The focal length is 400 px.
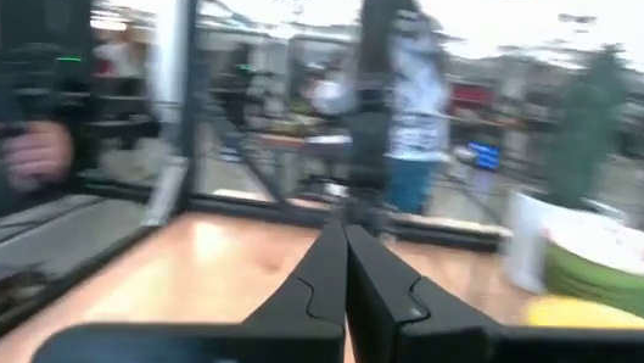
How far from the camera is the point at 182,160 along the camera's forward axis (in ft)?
2.56

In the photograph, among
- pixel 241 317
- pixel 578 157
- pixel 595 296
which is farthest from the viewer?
pixel 578 157

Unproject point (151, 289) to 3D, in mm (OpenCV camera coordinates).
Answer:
(-211, 133, 475)

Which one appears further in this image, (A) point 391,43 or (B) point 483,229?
(B) point 483,229

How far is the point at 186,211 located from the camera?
0.79 metres

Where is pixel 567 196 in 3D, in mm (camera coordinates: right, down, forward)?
(359, 22, 592)

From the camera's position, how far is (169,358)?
34 millimetres

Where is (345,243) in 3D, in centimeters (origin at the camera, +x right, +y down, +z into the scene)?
(0.5, 1.4, 9.2)

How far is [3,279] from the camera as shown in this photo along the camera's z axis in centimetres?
35.9

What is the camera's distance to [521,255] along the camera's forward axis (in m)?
0.61

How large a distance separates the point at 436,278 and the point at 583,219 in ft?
0.71

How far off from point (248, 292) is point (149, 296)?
11.9cm

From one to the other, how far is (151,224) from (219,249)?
0.505ft

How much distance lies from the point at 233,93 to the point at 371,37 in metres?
1.93

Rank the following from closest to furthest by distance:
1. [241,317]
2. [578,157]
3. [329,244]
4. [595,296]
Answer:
[329,244] → [595,296] → [241,317] → [578,157]

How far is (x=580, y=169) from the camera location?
0.58 m

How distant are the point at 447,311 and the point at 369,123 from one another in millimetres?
532

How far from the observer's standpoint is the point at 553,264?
0.38m

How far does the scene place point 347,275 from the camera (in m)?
0.08

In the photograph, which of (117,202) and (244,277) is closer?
(244,277)

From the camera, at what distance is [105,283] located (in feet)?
1.57

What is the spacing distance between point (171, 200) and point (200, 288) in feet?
1.03

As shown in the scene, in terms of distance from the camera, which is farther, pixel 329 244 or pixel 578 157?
pixel 578 157
